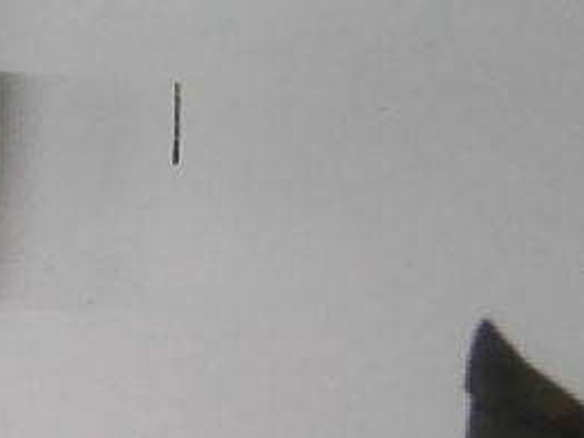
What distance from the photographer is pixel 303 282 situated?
1.261ft

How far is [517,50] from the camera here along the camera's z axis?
0.456 meters

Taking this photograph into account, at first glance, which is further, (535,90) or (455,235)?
(535,90)

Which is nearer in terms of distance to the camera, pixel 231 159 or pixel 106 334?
pixel 106 334

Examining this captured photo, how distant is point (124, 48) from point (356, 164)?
10.0 cm

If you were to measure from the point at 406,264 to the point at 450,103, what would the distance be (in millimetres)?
76

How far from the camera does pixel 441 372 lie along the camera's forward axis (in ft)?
1.237

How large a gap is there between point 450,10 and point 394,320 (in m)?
0.146

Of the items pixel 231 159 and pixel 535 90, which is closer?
pixel 231 159

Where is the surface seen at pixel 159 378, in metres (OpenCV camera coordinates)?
(-0.042, 0.052, 0.356)

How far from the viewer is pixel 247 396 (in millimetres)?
359

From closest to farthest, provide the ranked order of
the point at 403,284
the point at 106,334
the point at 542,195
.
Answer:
the point at 106,334
the point at 403,284
the point at 542,195

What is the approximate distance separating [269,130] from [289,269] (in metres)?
0.058

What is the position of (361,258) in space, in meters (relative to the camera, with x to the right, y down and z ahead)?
(0.024, 0.013, 0.393)

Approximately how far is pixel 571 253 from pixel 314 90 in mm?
109

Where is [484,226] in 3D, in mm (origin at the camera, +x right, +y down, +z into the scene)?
(67, 2, 409)

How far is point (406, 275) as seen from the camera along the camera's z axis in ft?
1.289

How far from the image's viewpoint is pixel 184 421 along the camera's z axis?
1.150 ft

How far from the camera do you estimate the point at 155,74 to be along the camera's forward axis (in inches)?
16.47

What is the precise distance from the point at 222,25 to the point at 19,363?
0.163 metres

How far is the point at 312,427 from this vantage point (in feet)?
1.175

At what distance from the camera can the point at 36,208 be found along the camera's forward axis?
378 millimetres

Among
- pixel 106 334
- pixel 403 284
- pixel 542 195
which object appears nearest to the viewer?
pixel 106 334
